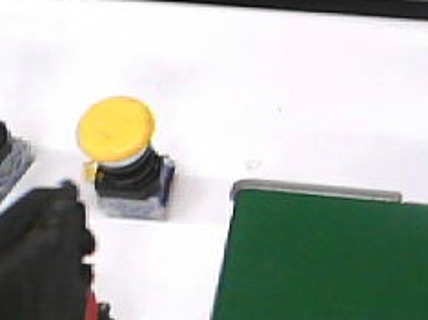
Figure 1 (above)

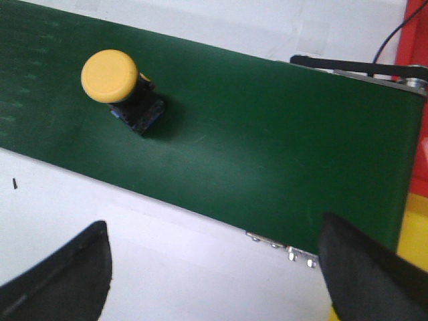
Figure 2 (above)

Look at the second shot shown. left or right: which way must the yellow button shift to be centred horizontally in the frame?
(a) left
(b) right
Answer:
b
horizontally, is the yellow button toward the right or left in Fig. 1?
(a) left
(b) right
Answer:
a
